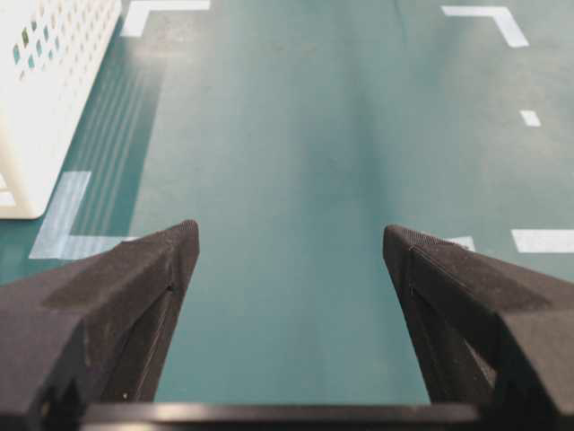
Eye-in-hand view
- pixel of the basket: x=35, y=100
